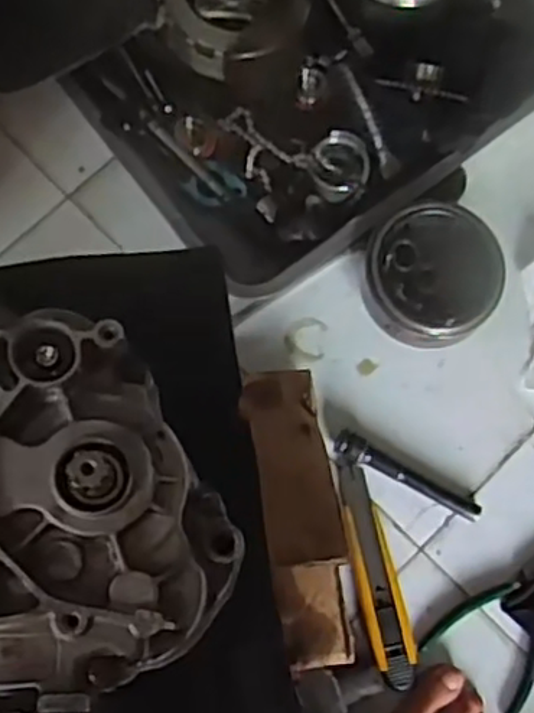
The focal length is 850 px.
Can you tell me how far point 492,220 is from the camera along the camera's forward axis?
75.1cm

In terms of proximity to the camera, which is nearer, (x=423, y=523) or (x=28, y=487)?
(x=28, y=487)

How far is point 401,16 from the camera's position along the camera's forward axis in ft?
2.394

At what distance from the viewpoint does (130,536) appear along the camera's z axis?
1.161 feet

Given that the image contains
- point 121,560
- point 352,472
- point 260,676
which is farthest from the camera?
point 352,472

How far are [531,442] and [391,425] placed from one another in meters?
0.117

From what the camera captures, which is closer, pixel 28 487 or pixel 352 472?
pixel 28 487

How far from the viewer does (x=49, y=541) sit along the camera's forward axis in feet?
1.146

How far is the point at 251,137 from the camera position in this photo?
2.319ft

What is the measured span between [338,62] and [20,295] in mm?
332

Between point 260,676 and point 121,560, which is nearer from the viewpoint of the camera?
point 121,560

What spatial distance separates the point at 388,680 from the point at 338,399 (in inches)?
8.93

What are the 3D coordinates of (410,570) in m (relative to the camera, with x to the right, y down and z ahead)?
(0.114, 0.170, 0.651)

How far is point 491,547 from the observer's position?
0.650m

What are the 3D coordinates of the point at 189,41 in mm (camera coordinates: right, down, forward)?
(-57, -234, 694)

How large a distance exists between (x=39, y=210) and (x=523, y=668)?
52.9cm

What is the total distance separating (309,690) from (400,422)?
0.227 metres

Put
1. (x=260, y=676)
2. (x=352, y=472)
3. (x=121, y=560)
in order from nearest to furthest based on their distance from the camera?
(x=121, y=560), (x=260, y=676), (x=352, y=472)

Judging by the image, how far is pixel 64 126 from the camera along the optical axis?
72.5 cm

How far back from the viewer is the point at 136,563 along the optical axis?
0.351 metres

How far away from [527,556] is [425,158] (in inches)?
12.96

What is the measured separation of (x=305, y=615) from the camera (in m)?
0.579

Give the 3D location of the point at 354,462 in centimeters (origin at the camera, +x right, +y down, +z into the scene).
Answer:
(6.9, 8.4, 65.8)
